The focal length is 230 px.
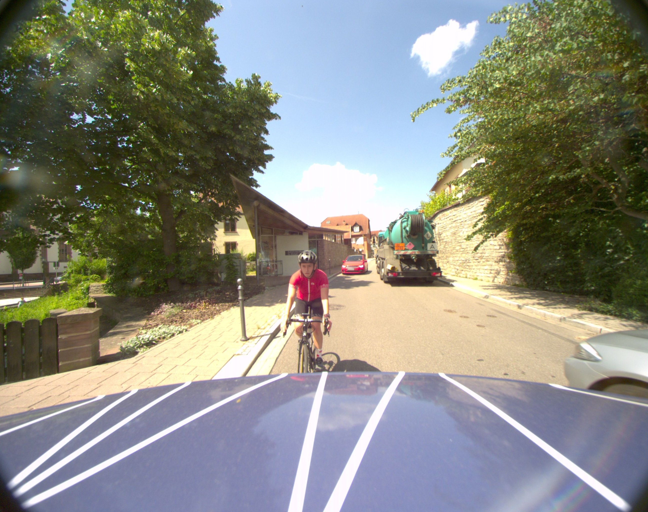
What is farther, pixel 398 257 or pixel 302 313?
pixel 398 257

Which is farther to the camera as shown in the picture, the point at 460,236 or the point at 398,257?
the point at 460,236

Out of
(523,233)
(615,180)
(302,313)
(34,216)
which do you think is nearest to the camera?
(302,313)

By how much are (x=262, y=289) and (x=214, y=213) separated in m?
6.09

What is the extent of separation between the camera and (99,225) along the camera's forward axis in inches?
479

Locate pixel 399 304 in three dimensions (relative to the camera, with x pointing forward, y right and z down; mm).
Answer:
(7369, 2417, 1472)

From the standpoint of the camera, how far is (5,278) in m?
38.1

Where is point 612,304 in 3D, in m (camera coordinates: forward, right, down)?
(5.21, 6.56, 1.05)

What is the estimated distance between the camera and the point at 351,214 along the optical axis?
2390 inches

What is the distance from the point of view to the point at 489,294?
7.97 m

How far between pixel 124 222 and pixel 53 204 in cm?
380

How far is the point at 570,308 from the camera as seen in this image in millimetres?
5807

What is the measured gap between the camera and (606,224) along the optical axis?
540cm

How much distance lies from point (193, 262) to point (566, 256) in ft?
44.2

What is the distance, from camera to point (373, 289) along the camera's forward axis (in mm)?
10580

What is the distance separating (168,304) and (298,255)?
9.42 meters

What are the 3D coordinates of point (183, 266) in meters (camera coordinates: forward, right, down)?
(9.98, -6.24, 0.34)

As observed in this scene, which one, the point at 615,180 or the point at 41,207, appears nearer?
the point at 615,180

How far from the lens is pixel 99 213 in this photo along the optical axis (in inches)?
420

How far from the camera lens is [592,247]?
19.4ft

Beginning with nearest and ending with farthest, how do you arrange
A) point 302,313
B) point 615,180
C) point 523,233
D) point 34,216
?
point 302,313 → point 615,180 → point 523,233 → point 34,216

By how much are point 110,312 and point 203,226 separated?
286 inches

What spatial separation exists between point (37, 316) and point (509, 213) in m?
21.1
